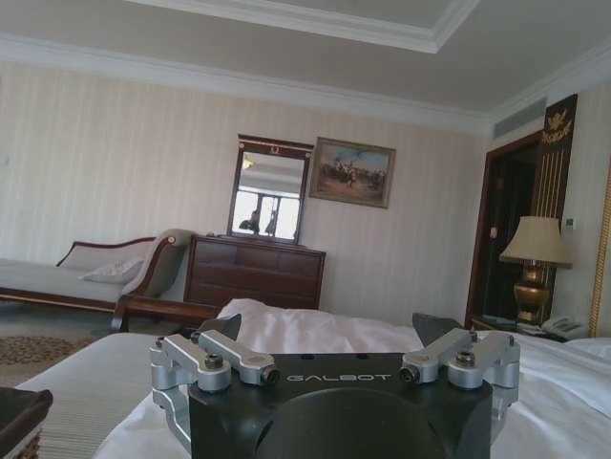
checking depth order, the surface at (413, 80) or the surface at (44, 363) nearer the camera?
The surface at (44, 363).
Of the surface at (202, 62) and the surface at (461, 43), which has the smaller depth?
The surface at (461, 43).
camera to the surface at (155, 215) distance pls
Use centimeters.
359 cm.
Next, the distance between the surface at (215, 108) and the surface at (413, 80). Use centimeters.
188 cm.
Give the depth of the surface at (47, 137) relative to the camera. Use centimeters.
354 cm.
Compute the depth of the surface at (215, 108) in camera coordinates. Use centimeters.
366 cm.
